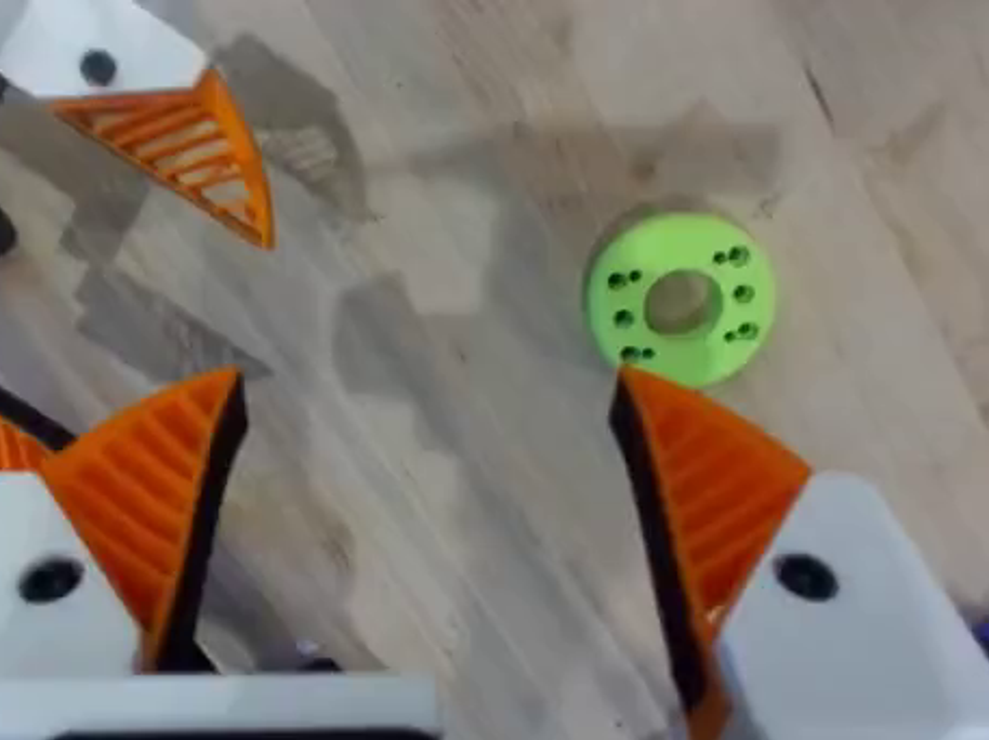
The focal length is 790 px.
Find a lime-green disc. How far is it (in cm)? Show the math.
Location: (682, 301)
Edges: (592, 269), (771, 321)
Size in pixels = sqrt((771 - 592)**2 + (321 - 269)**2) = 186 px
True size ~ 9.0 cm
Distance from the camera = focal length * true size / size in pixels = 790 * 9.0 / 186 = 38.2 cm
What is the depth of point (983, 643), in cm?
42.3
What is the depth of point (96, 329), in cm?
43.5
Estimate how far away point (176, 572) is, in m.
0.128
